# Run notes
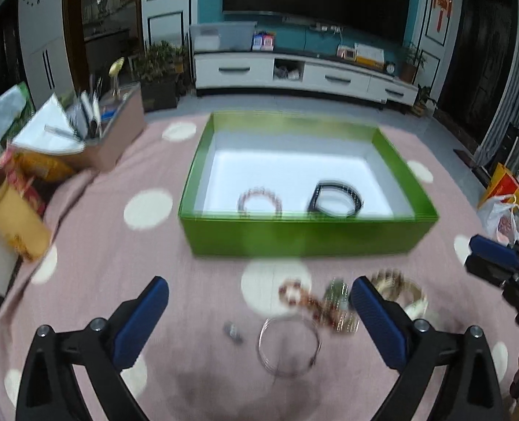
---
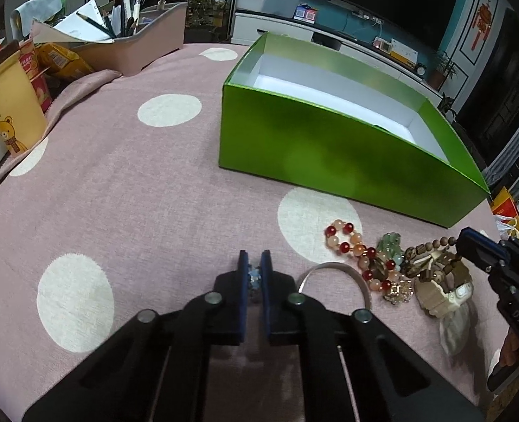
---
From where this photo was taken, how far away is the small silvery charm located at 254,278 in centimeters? 11.6
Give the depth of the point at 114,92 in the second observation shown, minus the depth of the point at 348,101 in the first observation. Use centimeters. -152.6
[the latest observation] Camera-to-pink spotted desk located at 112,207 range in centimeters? 13.4
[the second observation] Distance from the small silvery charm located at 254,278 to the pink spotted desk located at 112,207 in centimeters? 11.4
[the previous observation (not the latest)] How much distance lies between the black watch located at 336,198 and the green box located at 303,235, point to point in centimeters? 13.0
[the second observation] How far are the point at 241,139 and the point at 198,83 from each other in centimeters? 16.7
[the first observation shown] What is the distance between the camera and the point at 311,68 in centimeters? 148.4
